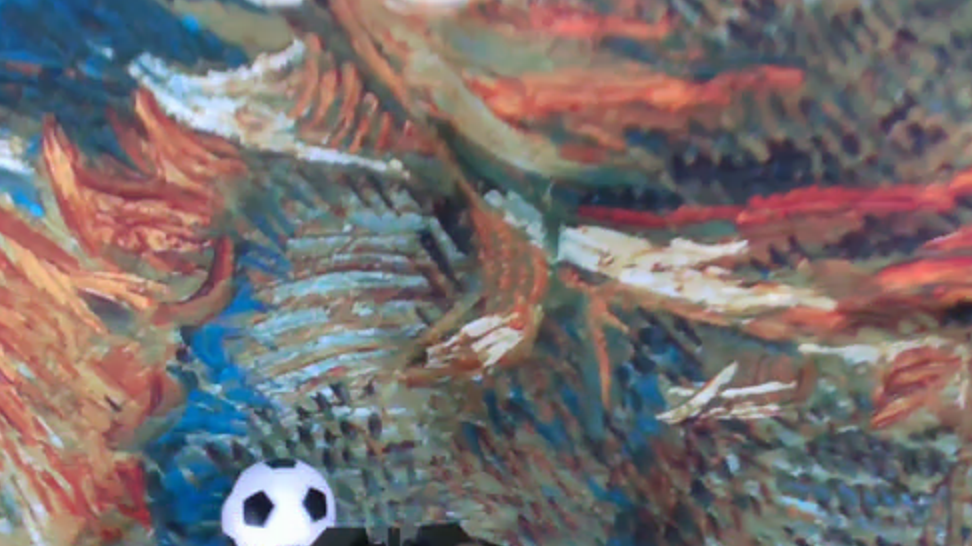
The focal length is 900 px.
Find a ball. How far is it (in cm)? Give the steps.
Pixel: (277, 509)
Edge pixels: (224, 533), (326, 482)
Size in the image = √((326 − 224)² + (533 − 482)²) = 114 px
Physical size ≈ 3.6 cm
Distance = focal length × physical size / size in the image = 900 × 3.6 / 114 = 28.4 cm
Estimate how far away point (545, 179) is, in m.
0.296
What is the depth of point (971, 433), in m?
0.320
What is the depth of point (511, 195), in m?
0.297
